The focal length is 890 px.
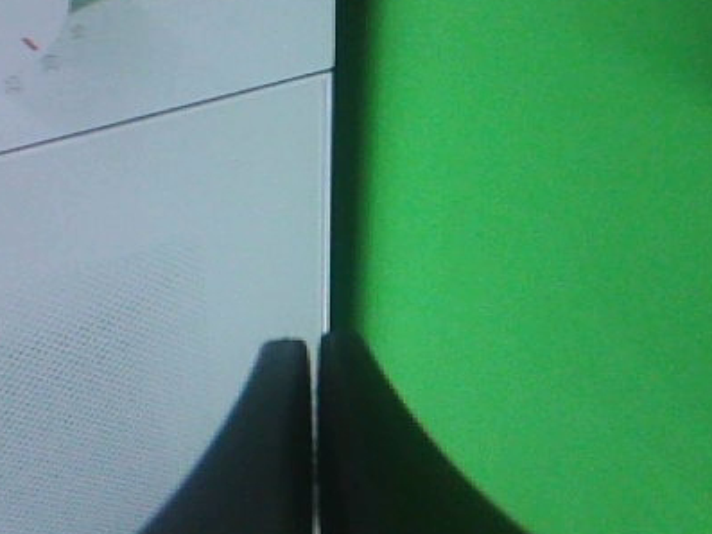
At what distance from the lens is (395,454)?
91 millimetres

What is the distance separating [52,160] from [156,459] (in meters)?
0.12

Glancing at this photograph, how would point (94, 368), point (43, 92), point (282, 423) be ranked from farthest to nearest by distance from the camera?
1. point (94, 368)
2. point (43, 92)
3. point (282, 423)

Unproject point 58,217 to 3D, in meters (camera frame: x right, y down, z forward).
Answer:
(-0.077, -0.013, 0.227)

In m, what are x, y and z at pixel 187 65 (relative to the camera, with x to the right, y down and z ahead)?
(-0.042, -0.051, 0.220)

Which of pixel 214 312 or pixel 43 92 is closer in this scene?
pixel 43 92

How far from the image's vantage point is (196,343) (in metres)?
0.28

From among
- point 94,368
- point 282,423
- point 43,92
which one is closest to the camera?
point 282,423

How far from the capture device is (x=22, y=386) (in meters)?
0.25

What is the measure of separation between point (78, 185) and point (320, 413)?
144 millimetres

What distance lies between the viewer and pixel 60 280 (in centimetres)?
23.9

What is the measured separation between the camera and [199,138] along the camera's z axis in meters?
0.23

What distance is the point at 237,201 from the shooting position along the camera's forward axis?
254 mm

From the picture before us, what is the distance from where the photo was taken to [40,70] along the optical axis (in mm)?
201

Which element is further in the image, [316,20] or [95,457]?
[95,457]

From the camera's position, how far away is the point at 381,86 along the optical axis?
251 millimetres

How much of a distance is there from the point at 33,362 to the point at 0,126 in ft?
0.25

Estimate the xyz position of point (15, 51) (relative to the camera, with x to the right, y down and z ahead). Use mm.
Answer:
(-71, -45, 180)

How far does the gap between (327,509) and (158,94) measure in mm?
148

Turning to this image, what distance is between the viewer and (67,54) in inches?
7.97

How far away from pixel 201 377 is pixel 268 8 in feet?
0.40

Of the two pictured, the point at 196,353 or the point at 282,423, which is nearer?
the point at 282,423
